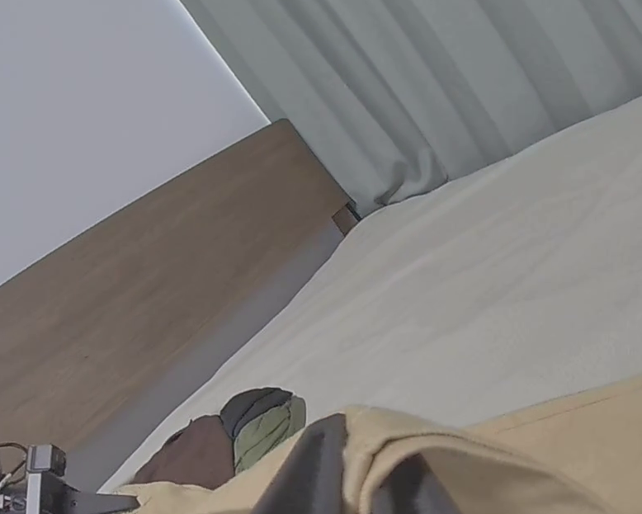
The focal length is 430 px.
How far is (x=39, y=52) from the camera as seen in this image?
109.7 centimetres

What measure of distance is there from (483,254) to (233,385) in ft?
1.861

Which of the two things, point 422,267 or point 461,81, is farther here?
point 461,81

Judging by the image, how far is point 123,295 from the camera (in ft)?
3.407

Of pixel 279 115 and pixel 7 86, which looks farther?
pixel 279 115

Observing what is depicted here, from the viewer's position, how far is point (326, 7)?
1161 mm

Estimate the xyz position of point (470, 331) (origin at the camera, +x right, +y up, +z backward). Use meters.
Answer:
(0.193, -0.099, -0.537)

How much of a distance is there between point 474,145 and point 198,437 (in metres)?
1.021

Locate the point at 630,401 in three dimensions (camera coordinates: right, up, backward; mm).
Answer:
(239, -121, -283)

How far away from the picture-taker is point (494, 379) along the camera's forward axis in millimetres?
431

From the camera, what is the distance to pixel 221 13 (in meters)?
1.301

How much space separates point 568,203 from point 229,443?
64.6cm

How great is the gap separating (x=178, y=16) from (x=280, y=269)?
1.008 m

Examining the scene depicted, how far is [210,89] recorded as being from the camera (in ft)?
4.644

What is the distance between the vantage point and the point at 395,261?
3.099 ft

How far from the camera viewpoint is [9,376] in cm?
84.3

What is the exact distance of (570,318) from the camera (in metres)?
0.422

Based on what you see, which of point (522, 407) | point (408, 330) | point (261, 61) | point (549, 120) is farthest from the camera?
point (261, 61)

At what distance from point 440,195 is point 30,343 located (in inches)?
43.59

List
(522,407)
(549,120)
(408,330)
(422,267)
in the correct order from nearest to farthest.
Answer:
1. (522,407)
2. (408,330)
3. (422,267)
4. (549,120)

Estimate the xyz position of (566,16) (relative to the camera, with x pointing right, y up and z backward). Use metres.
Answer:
(0.569, 0.545, -0.797)

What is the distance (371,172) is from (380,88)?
0.900 ft

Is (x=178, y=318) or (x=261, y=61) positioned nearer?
(x=178, y=318)
